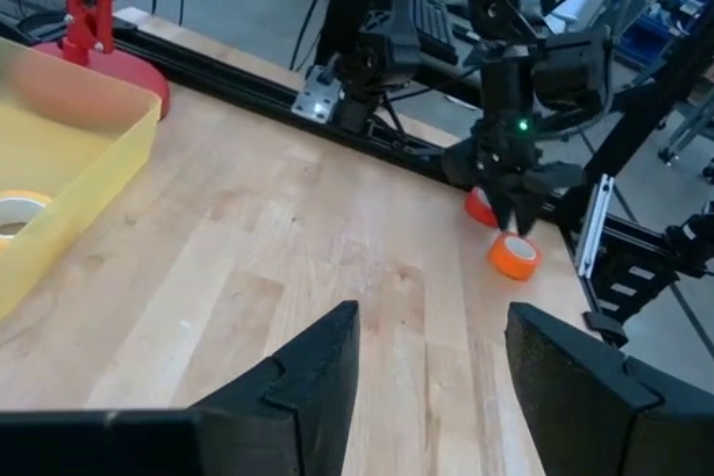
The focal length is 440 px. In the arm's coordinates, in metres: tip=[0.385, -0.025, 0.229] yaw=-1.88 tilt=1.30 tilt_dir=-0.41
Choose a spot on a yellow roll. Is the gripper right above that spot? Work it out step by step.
Yellow roll: pixel (10, 207)
Going straight down, the gripper lands: below the picture
Gap right in the picture: about -0.240 m
Gap up in the picture: about 0.195 m
Picture right, in the arm's axes = (cos(yaw), sin(yaw)) = (cos(-1.88), sin(-1.88)) = (-0.304, -0.953)
Picture up, in the arm's axes = (-sin(yaw), cos(yaw)) = (0.953, -0.304)
Move = gap right * picture right + gap up * picture up = -0.240 * (-0.304, -0.953) + 0.195 * (0.953, -0.304) = (0.259, 0.169) m
New position = tip + move = (0.385, -0.025) + (0.259, 0.169) = (0.644, 0.144) m
Length of the move = sqrt(0.259^2 + 0.169^2) = 0.309 m
Lined up (within 0.02 m)? 0.309 >= 0.02, so no
